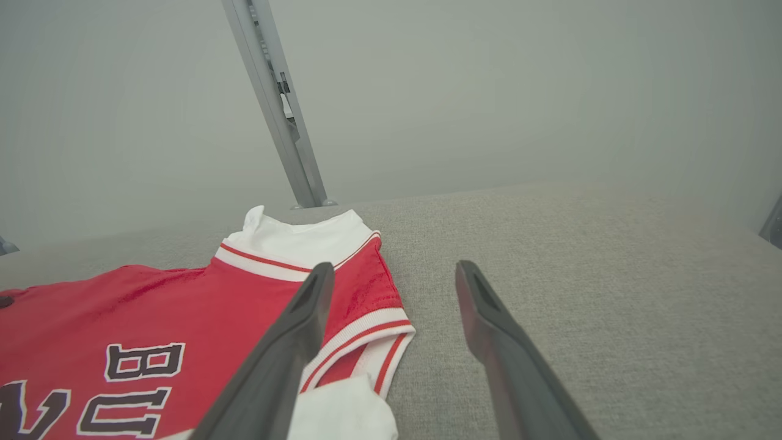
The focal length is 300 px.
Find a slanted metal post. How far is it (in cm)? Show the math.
Location: (275, 104)
Edge pixels: (261, 108), (296, 96)
Apparent size = √((296 − 261)² + (108 − 96)²) = 37 px
Actual size ≈ 7.3 cm
Distance = focal length × actual size ÷ apparent size = 300 × 7.3 ÷ 37 = 59.2 cm
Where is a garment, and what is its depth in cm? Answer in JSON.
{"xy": [152, 305], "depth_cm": 23.2}
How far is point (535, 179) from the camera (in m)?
0.61
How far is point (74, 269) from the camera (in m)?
0.33
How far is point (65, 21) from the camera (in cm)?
50.4
